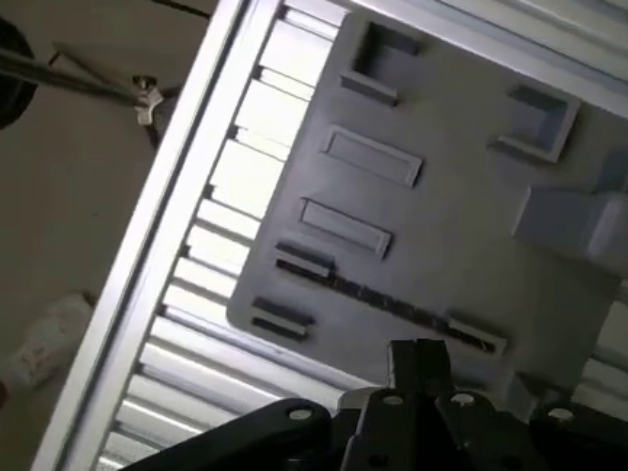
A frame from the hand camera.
Let me know the depth of the grey holder tray at (471, 185). Report lengths in cm. Answer in a sentence.
Its depth is about 33.6 centimetres.
What's the camera depth reading for the spot at (74, 388), in cm? Tell me briefly.
Approximately 37.6 centimetres.
Find the real distance, not the image one, between the spot at (593, 105) and the grey holder tray at (471, 185). Report lengths in cm. Answer in a sentence.
It's about 8.8 centimetres.
Let me know the depth of the spot at (593, 105). Report lengths in cm. Tell me briefly.
Around 32.6 centimetres.
